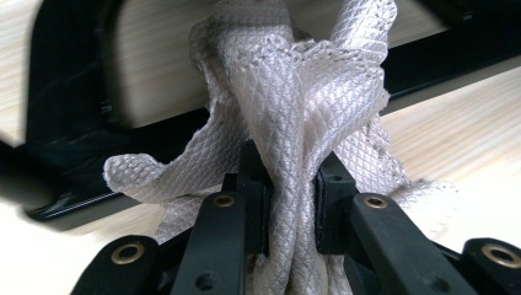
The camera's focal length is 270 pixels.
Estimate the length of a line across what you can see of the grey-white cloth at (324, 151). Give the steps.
Actual span ≈ 9.9 cm
Endpoints: (200, 71), (438, 226)
Span in pixels = √((438 - 200)² + (226 - 71)²) = 284 px
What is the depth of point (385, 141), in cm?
10.7
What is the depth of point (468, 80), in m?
0.138
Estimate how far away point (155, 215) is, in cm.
9.3
